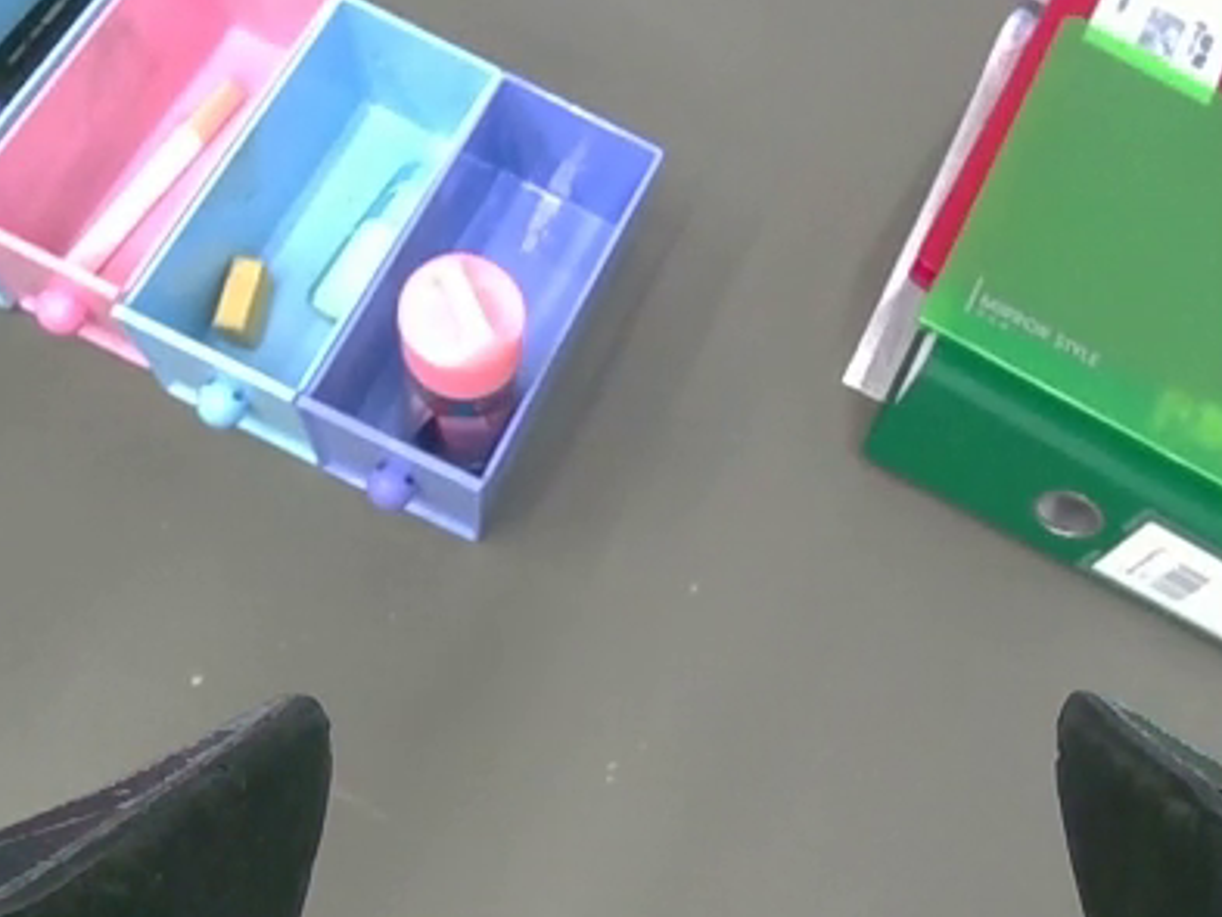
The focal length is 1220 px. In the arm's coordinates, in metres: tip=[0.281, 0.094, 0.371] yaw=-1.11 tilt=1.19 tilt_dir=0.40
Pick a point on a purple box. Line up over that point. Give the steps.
Purple box: pixel (570, 184)
Where the gripper would land: (549, 876)
Gap right in the picture ~ -0.007 m
Gap up in the picture ~ 0.298 m
Picture right, in the arm's axes = (cos(yaw), sin(yaw)) = (cos(-1.11), sin(-1.11)) = (0.445, -0.896)
Picture up, in the arm's axes = (-sin(yaw), cos(yaw)) = (0.896, 0.445)
Move = gap right * picture right + gap up * picture up = -0.007 * (0.445, -0.896) + 0.298 * (0.896, 0.445) = (0.264, 0.139) m
Target = tip + move = (0.281, 0.094) + (0.264, 0.139) = (0.545, 0.233) m
Distance to move = sqrt(0.264**2 + 0.139**2) = 0.298 m
Already lined up (within 0.02 m)? 0.298 >= 0.02, so no
